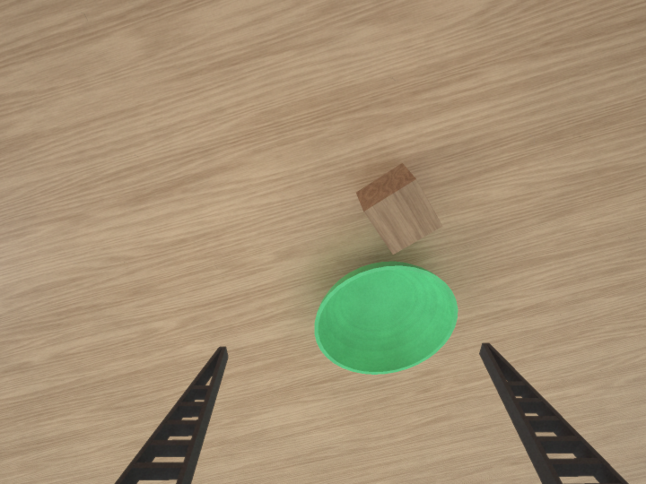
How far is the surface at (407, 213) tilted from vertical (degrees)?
90

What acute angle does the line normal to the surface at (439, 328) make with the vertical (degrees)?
66

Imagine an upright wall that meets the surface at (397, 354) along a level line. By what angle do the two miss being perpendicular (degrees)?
62

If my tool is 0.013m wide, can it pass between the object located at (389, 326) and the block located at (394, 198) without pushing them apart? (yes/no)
No

